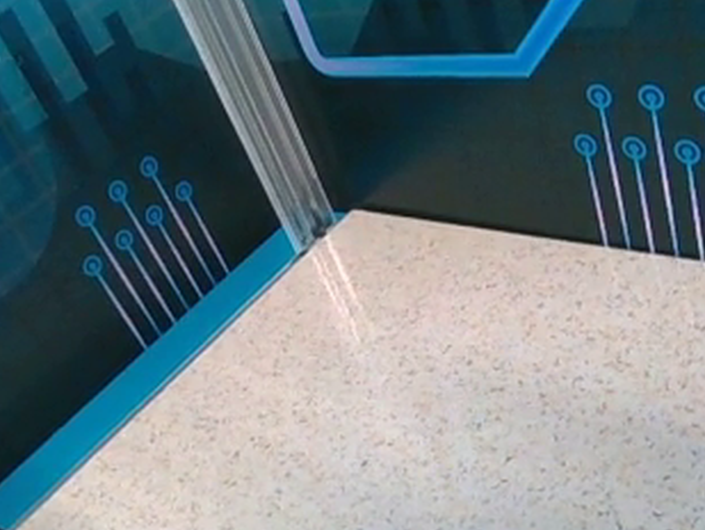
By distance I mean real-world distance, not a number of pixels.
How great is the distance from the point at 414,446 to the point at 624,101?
10.41 inches

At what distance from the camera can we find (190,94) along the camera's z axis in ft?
2.626

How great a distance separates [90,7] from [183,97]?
0.374 ft

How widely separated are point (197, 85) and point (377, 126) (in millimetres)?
169

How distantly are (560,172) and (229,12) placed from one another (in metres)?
0.323

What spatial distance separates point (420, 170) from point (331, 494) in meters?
0.312

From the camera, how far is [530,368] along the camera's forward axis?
60.2cm

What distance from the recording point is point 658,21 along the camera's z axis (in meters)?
0.548

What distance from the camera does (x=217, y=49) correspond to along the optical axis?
793 mm

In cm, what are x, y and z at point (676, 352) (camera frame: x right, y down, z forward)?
(20.3, 5.5, 56.9)

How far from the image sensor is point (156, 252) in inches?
31.45

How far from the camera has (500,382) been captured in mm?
601

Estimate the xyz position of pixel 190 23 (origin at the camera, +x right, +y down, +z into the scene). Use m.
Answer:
(-0.142, -0.210, 0.779)

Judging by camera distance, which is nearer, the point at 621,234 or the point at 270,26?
the point at 621,234

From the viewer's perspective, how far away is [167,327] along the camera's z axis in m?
0.819

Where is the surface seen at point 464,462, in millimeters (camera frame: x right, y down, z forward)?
(69, 122, 554)

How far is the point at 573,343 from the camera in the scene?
606 millimetres

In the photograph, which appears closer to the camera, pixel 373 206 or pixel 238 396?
pixel 238 396

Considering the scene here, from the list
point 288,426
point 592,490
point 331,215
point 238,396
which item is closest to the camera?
point 592,490

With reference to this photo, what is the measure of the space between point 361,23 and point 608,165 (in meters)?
0.221

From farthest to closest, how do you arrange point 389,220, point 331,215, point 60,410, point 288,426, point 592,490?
point 331,215
point 389,220
point 60,410
point 288,426
point 592,490

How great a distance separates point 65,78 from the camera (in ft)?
2.336

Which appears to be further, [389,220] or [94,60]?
[389,220]
